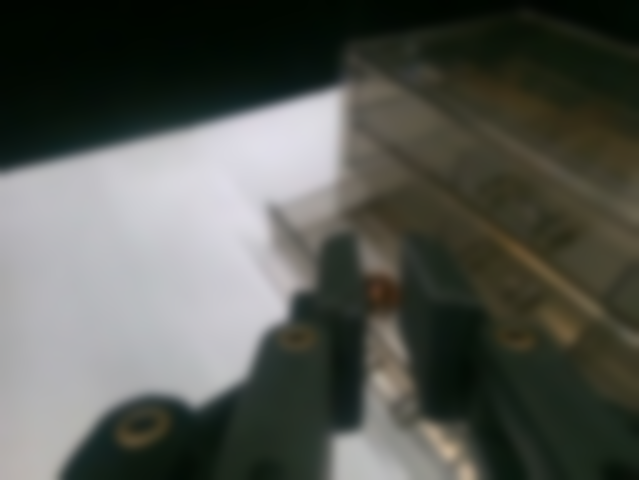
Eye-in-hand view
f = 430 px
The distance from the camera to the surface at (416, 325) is 84 millimeters.
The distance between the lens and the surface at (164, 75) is 482 millimeters.
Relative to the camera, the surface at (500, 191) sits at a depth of 156 millimeters.
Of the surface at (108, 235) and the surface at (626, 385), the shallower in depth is the surface at (626, 385).
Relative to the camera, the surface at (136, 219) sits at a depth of 276 millimeters.
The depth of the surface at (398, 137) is 205 millimeters.
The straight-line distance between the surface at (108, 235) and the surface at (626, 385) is 269 millimeters.
